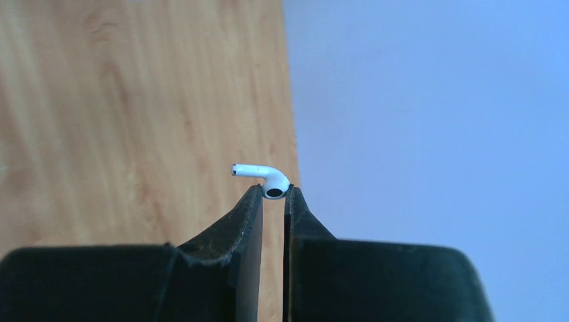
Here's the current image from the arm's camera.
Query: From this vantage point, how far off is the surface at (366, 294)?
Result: Approximately 1.2 in.
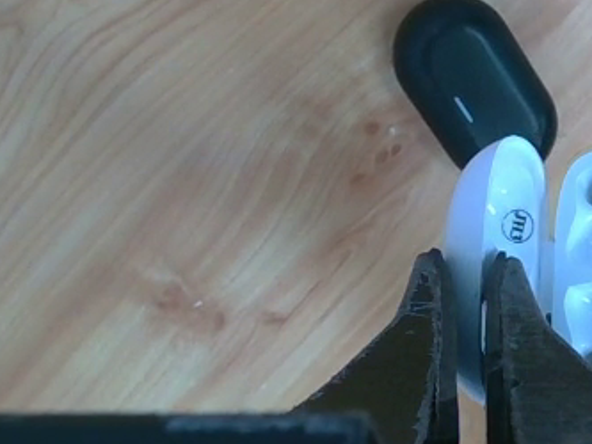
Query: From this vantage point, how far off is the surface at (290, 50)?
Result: Approximately 10.3 in.
